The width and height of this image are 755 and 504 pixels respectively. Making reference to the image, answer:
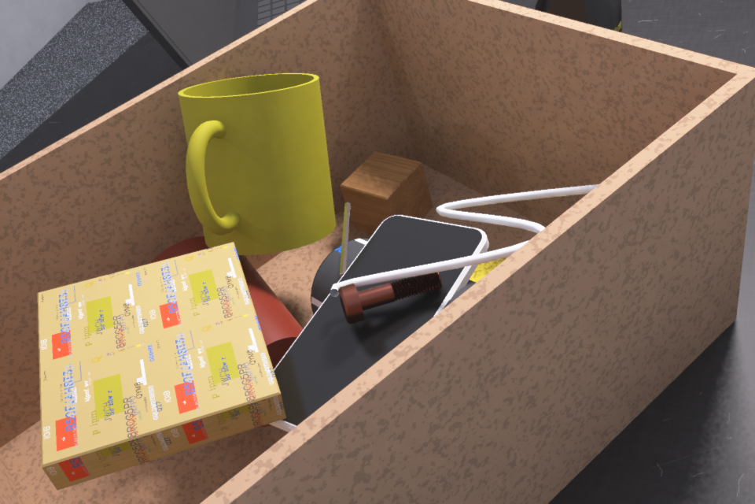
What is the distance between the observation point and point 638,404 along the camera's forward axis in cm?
41.1

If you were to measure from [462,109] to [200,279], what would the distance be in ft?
0.80

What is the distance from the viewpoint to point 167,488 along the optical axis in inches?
17.94

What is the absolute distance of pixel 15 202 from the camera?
451 mm

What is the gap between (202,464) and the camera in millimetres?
463

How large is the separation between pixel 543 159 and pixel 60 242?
318mm

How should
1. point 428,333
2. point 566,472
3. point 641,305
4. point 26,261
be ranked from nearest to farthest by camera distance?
point 428,333 < point 641,305 < point 566,472 < point 26,261

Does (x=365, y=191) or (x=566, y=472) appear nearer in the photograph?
(x=566, y=472)

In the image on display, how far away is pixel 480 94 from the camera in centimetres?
50.9

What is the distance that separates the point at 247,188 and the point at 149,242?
114 millimetres

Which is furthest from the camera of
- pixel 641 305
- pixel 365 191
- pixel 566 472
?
pixel 365 191

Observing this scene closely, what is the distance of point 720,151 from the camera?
0.34 metres

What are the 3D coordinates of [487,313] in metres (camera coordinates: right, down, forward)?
(0.042, 0.023, 0.284)

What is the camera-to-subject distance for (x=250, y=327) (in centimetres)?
36.4

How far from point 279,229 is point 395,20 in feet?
0.62

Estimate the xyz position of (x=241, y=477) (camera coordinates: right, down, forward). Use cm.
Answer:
(-4.5, 7.4, 24.6)

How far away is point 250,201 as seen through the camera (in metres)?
0.45

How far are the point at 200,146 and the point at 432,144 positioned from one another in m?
0.24

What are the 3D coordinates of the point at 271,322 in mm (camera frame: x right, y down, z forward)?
(-62, 41, 435)

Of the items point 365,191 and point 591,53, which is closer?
point 591,53

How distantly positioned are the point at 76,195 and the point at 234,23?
0.51 metres

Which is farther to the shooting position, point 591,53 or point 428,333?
point 591,53

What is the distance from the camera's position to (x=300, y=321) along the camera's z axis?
0.53m
